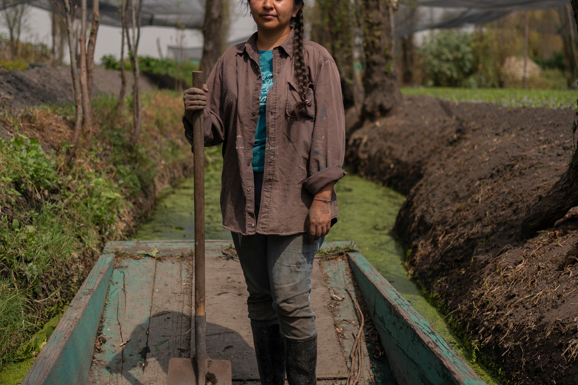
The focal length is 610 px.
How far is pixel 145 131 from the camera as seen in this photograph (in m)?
6.77

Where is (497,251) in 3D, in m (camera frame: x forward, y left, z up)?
(3.28, -1.12, -0.32)

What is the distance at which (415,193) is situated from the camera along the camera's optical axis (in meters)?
5.23

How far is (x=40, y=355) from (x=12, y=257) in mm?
1119

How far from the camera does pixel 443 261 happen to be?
3.72 m

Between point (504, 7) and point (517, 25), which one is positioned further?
point (517, 25)

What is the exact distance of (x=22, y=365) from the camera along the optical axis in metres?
2.58

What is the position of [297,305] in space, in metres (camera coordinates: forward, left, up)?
(2.10, -0.03, -0.38)

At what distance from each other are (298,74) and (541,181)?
7.66ft

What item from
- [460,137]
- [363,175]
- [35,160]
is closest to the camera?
[35,160]

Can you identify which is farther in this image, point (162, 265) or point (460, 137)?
point (460, 137)

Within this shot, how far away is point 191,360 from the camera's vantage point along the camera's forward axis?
223 cm

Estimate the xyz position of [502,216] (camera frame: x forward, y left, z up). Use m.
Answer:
(3.64, -1.27, -0.14)

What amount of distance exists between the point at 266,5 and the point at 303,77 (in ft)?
0.92

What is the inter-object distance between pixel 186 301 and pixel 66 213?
3.95ft

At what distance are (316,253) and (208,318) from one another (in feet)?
2.91

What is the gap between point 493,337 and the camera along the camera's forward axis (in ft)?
9.07

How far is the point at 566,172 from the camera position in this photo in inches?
124

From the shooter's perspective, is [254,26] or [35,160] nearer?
[254,26]

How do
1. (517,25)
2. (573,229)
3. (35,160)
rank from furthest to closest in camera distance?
(517,25) > (35,160) > (573,229)

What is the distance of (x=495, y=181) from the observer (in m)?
4.26

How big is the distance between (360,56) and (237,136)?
30.5 feet

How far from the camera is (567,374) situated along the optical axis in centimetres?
225
